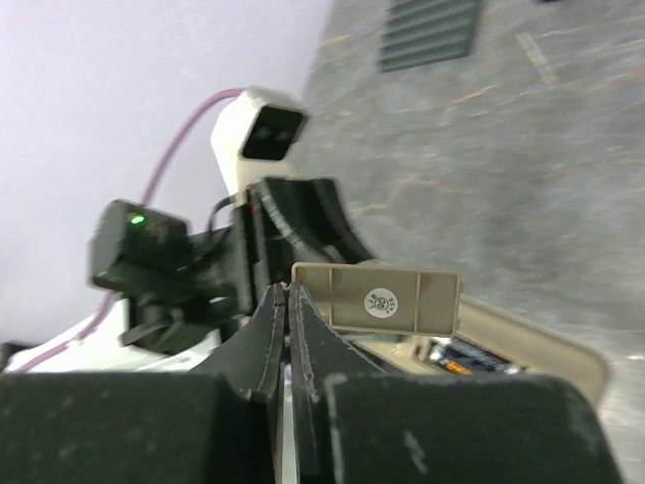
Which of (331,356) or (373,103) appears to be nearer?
(331,356)

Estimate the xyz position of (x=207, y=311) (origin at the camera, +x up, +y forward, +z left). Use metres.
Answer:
(-0.059, 0.366, 0.099)

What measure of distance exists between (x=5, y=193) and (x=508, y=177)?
2.059ft

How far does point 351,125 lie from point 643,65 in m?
0.319

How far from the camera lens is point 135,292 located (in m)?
0.315

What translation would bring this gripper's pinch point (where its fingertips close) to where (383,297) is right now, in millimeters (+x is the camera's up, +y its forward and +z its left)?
(-1, -2, -32)

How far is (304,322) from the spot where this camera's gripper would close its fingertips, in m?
0.043

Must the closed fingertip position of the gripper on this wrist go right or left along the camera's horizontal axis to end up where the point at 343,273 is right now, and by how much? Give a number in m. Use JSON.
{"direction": "right", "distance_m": 0.019}

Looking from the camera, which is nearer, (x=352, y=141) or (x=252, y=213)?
(x=252, y=213)

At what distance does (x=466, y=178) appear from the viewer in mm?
430

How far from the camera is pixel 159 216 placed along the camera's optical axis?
0.307m

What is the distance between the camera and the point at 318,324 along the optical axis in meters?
0.104

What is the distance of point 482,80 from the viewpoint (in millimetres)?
432

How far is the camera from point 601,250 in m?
0.332

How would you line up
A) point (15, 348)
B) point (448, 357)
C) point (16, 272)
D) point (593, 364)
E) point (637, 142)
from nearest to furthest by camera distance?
point (593, 364) → point (448, 357) → point (637, 142) → point (15, 348) → point (16, 272)

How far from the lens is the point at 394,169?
507mm

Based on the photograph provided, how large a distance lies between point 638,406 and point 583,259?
10.4cm

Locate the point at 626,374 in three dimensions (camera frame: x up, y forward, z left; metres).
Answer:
(-0.090, 0.309, -0.206)

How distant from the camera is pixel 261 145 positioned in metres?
0.283

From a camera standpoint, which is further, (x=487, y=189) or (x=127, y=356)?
(x=487, y=189)

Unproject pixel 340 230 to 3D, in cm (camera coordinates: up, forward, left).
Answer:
(0.8, 28.5, -1.1)

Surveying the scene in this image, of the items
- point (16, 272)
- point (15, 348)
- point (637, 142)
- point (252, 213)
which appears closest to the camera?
point (252, 213)

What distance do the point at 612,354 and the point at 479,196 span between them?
6.58 inches

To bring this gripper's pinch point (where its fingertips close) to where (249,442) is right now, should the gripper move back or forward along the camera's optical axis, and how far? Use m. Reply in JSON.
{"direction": "back", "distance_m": 0.099}

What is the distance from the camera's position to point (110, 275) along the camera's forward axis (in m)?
0.289

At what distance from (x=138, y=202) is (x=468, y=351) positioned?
0.593 metres

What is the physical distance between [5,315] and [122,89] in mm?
388
